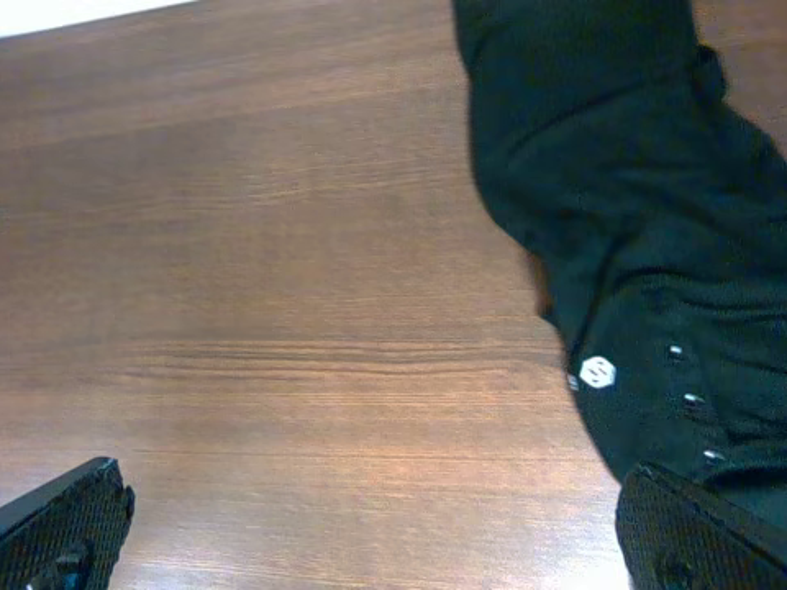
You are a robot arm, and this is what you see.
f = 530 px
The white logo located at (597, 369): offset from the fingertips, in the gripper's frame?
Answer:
Right 177 millimetres / down 159 millimetres / forward 289 millimetres.
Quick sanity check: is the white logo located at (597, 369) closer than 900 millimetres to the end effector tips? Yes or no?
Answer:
Yes.
